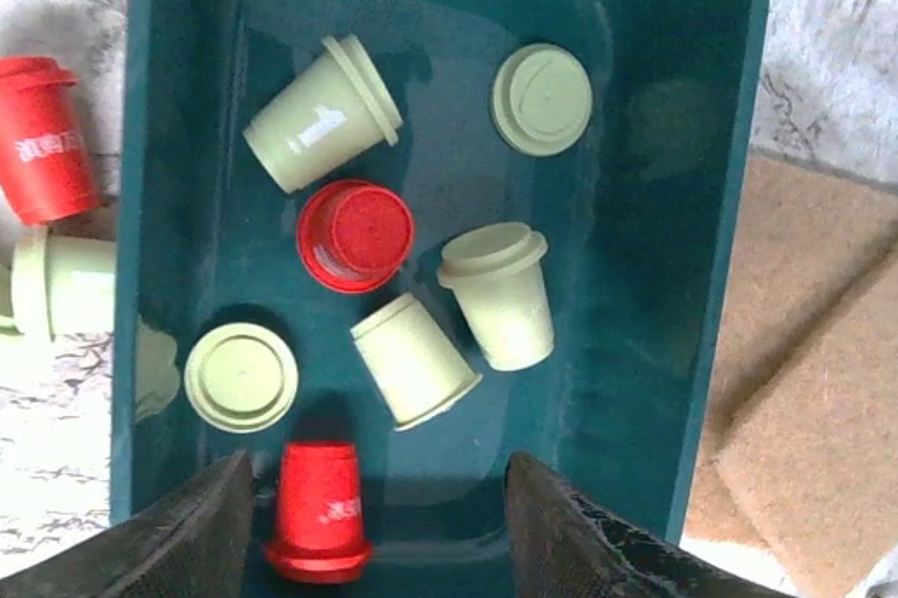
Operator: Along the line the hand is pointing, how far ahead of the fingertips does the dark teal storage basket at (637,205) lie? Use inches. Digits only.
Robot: 4.3
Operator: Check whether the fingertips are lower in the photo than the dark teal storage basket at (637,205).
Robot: yes
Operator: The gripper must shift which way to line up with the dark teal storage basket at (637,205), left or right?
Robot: right
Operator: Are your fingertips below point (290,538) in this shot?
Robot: no
